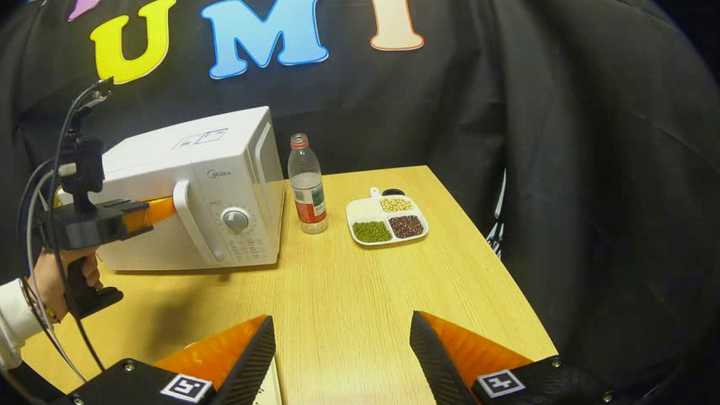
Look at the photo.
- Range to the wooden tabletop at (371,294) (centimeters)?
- 40.0 cm.
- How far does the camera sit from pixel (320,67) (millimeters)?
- 646 mm.
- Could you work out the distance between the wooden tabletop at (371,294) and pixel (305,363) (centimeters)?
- 15.9 cm.
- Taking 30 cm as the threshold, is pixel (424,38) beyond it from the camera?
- Yes.
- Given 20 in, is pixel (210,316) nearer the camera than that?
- Yes.
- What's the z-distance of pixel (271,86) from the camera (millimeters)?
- 647 mm.
